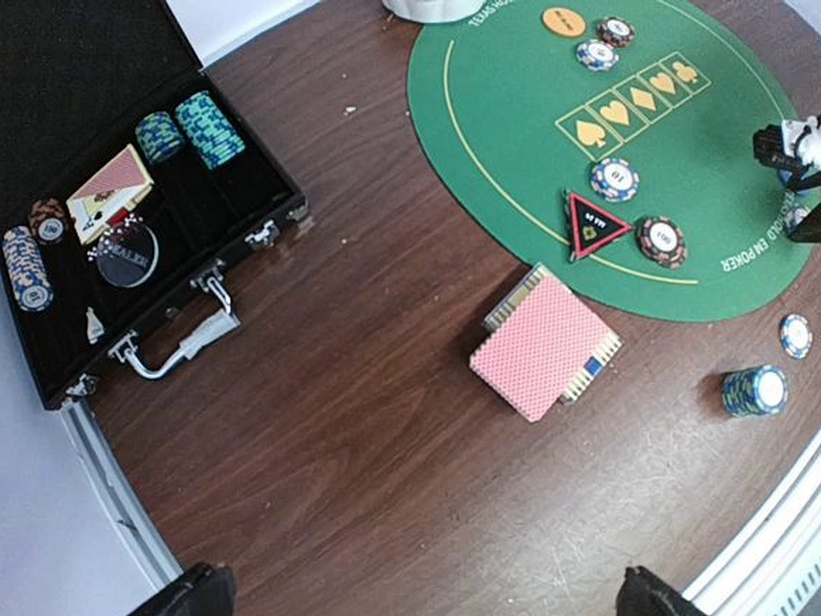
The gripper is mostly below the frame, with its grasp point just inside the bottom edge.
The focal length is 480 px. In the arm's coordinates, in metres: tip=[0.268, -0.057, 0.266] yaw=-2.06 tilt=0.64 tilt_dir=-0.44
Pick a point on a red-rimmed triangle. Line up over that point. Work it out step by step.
Red-rimmed triangle: at (595, 226)
Going straight down, the gripper lands at: (432, 498)
Gap right in the image ≈ 0.138 m
Gap up in the image ≈ 0.215 m
Image right, in the arm's axes = (cos(yaw), sin(yaw)) = (cos(-2.06), sin(-2.06)) = (-0.470, -0.883)
Image up, in the arm's axes = (-sin(yaw), cos(yaw)) = (0.883, -0.470)
Move = gap right · image right + gap up · image up = 0.138 · (-0.470, -0.883) + 0.215 · (0.883, -0.470) = (0.125, -0.223) m
Goal = tip + move = (0.268, -0.057) + (0.125, -0.223) = (0.393, -0.280) m
Length of the move = √(0.125² + (-0.223)²) = 0.256 m
Lined up before the move (within 0.02 m)? 0.256 ≥ 0.02, so no
